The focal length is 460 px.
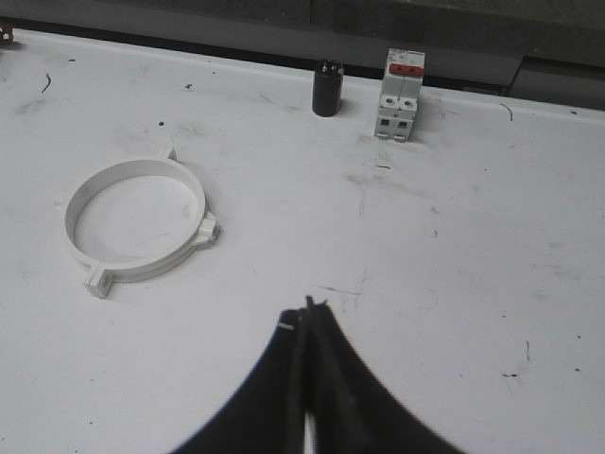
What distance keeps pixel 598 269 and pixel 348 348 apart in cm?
38.7

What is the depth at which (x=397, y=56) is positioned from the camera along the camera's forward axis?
45.3cm

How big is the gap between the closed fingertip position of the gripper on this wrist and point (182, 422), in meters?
0.24

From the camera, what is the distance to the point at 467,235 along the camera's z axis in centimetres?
41.1

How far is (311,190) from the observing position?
439 mm

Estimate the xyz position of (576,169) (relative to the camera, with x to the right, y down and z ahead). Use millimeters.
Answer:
(272, -46, 462)

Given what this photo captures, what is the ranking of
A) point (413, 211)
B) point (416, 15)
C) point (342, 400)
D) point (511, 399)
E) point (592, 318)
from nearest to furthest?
point (342, 400), point (511, 399), point (592, 318), point (413, 211), point (416, 15)

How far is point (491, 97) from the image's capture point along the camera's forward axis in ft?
1.72

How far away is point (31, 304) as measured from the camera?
14.30 inches

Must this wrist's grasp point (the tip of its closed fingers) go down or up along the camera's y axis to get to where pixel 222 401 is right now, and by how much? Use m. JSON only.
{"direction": "down", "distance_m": 0.096}

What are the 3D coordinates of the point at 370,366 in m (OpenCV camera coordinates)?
(0.051, 0.109, 0.339)

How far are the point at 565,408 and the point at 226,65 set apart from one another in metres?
0.47

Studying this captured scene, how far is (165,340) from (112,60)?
1.182 feet

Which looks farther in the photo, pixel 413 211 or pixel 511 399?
pixel 413 211

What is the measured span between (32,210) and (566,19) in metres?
0.52

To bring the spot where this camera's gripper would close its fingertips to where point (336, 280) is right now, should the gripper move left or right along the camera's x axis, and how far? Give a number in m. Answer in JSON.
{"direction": "right", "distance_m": 0.027}

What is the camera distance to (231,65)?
0.55 m

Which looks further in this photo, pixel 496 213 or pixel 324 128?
pixel 324 128

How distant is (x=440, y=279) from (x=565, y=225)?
13.5 cm

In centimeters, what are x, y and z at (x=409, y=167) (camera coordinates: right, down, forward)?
(10.9, -4.8, 45.9)

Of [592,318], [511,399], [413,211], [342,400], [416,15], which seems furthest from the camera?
[416,15]

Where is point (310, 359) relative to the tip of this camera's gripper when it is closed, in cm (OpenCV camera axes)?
(-0.1, -0.5, -2.9)

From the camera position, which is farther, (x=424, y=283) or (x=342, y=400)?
(x=424, y=283)

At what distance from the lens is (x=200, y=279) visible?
0.38 meters

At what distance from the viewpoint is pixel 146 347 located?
1.131 ft

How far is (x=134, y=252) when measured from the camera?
0.39 meters

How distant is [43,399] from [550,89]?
1.834 feet
